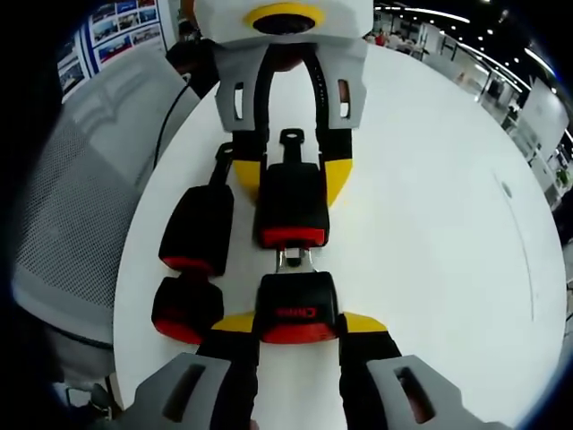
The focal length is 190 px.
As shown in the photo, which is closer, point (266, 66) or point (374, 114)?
point (266, 66)

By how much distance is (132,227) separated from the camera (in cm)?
16.6

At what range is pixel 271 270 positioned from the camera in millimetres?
146

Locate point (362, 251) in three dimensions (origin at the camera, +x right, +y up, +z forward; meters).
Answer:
(0.059, -0.024, 0.152)

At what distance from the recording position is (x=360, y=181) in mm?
186

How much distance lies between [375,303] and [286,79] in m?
0.432

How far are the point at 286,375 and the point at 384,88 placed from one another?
20.99 inches

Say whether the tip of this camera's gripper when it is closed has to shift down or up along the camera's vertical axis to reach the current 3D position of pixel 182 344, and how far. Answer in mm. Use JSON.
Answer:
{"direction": "down", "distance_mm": 40}

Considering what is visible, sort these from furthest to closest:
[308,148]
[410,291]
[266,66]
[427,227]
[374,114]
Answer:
1. [374,114]
2. [308,148]
3. [427,227]
4. [410,291]
5. [266,66]

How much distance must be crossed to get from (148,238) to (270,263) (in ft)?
0.451

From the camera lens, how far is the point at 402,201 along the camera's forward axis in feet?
0.573

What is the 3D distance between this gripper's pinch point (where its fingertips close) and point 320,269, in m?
0.037

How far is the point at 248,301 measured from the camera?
0.438 feet

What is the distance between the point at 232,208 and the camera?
158 mm

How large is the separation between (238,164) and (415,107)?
0.405 m

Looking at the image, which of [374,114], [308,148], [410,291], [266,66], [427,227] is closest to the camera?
[266,66]

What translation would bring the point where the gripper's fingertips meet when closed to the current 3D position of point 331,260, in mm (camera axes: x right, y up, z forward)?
(28, 31, 23)

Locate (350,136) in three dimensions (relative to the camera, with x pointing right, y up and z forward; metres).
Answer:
(0.043, 0.064, 0.127)

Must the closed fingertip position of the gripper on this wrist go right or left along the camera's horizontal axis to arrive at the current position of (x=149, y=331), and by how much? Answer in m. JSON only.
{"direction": "left", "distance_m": 0.136}

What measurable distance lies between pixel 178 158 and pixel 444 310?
35.3 centimetres

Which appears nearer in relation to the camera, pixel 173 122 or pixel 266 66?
pixel 266 66

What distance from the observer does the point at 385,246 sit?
0.500 feet

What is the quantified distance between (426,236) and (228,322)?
18.5 centimetres

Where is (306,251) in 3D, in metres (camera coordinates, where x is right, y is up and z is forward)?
(0.011, -0.023, 0.147)

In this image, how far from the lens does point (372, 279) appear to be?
0.459 ft

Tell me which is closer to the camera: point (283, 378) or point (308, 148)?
point (283, 378)

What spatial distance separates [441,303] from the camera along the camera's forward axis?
124mm
